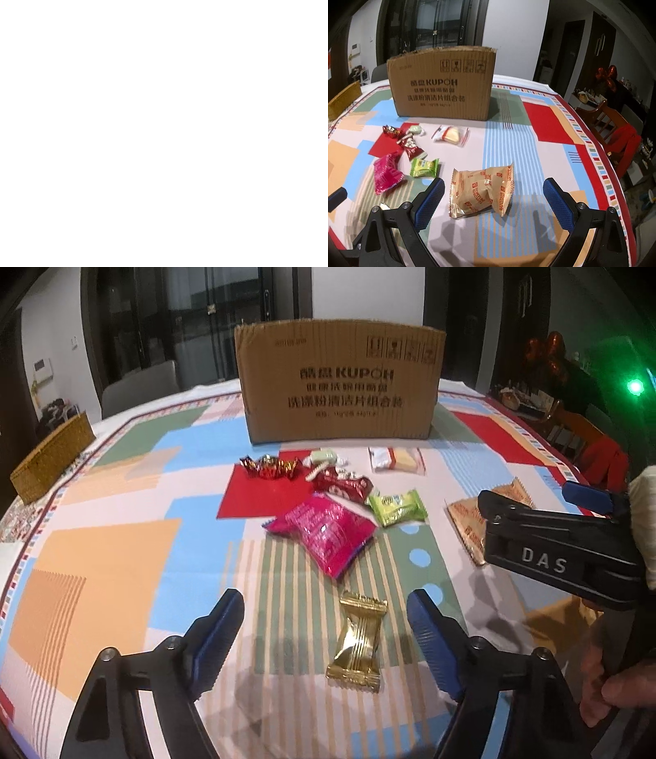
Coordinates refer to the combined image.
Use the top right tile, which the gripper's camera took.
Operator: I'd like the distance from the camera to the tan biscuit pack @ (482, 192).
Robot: Somewhere near 12.1 centimetres.
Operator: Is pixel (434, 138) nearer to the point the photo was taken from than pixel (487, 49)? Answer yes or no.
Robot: yes
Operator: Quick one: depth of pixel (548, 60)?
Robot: Depth: 267.5 centimetres.
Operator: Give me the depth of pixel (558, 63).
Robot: 244.8 centimetres.
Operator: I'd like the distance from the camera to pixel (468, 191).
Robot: I'd say 12.8 centimetres.
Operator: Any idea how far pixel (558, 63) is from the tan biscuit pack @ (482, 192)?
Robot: Best guess: 349.9 centimetres.
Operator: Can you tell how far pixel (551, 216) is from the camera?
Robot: About 13.8 centimetres from the camera.
